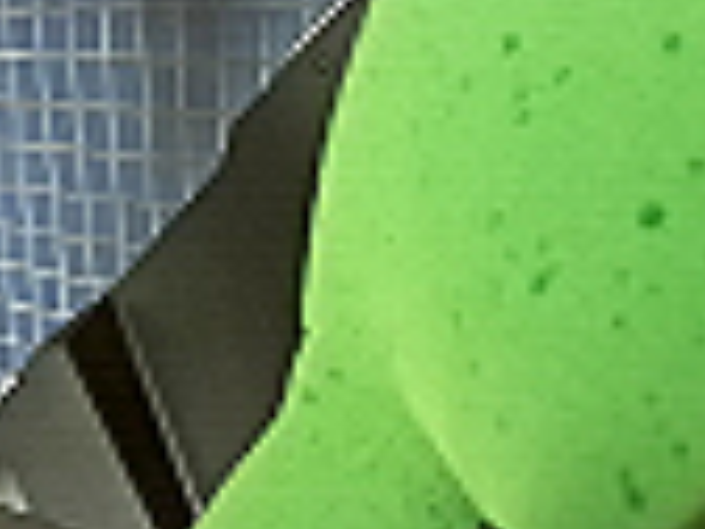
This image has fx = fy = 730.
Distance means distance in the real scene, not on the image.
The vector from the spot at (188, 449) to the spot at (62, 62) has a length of 52.1 centimetres.
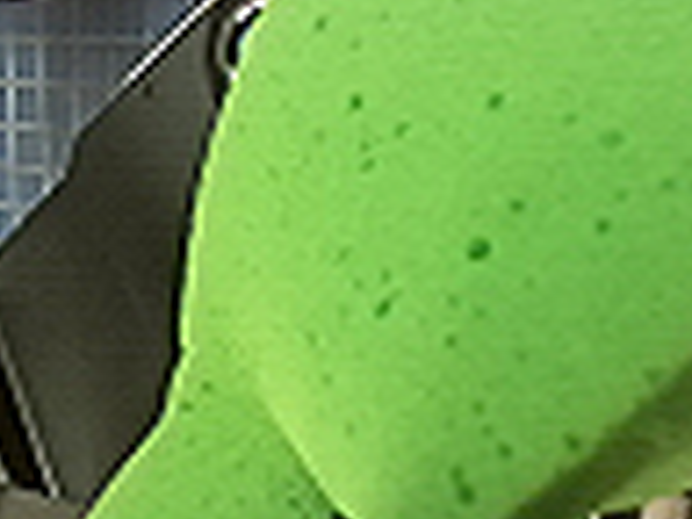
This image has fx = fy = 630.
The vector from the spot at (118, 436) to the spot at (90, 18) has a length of 46.5 centimetres.
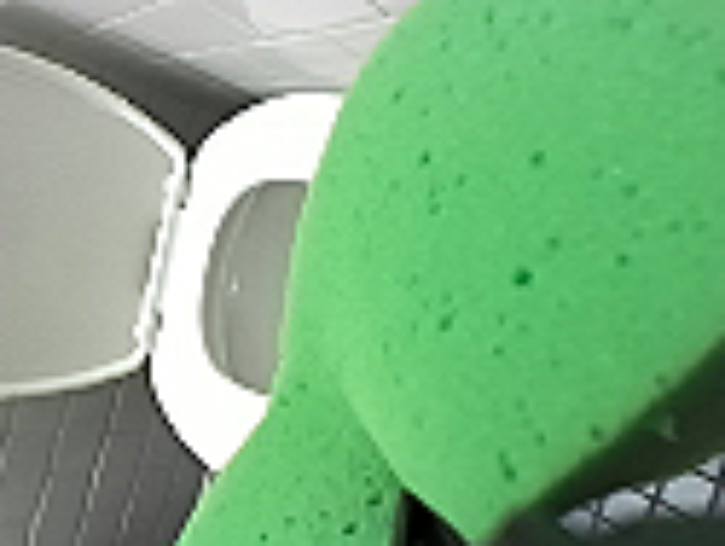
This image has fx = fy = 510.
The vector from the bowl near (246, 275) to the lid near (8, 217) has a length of 26.6 centimetres.
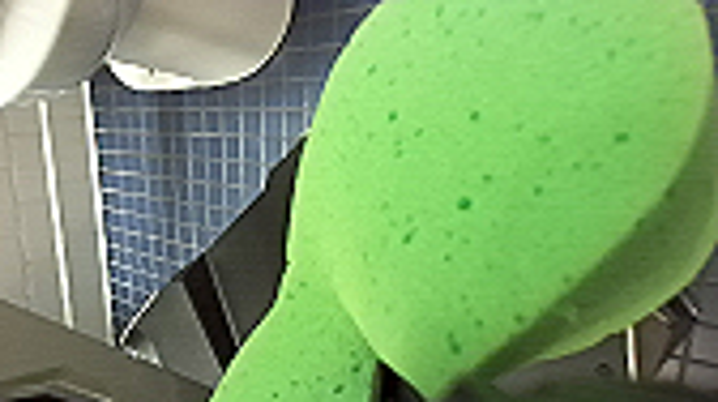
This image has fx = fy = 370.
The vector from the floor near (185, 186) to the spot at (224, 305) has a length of 43.9 centimetres.
